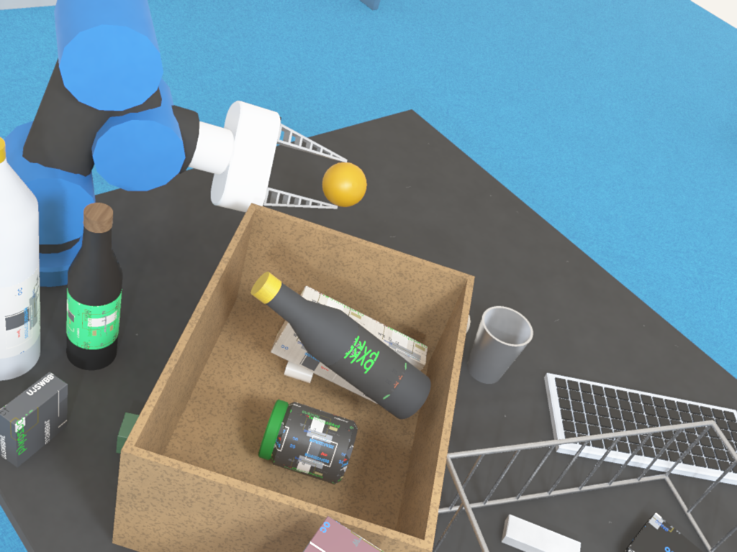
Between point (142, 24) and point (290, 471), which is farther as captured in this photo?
point (290, 471)

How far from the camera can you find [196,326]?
2.961 feet

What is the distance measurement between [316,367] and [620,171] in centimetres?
254.9

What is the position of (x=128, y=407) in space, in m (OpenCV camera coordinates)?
(-0.287, 0.158, 1.005)

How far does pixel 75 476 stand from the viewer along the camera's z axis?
924mm

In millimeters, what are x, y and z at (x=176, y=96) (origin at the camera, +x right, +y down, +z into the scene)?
(-668, -625, 2926)

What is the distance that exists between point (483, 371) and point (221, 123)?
1953mm

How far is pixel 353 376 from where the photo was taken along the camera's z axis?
926 mm

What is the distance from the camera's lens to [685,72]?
4.18 metres

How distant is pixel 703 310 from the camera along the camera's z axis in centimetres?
280.4

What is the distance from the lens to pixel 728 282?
296.3 centimetres

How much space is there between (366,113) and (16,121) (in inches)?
48.26

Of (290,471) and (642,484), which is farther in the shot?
(642,484)

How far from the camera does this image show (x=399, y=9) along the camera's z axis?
387.7 centimetres

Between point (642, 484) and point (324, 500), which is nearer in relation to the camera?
point (324, 500)

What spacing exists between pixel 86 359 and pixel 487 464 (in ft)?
1.70

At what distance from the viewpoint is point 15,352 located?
966 mm
